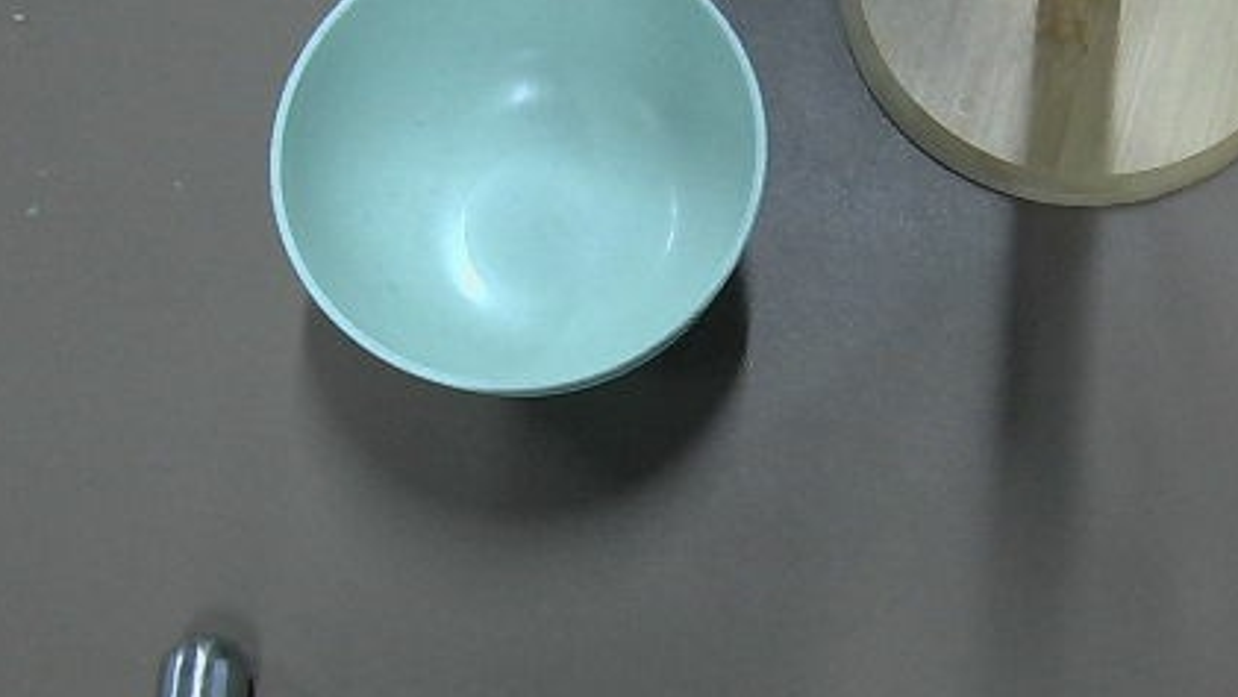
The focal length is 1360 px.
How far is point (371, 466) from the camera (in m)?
0.411
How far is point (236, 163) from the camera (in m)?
0.430
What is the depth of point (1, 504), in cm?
41.2
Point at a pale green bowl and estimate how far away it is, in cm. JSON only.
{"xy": [521, 130], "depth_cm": 42.0}
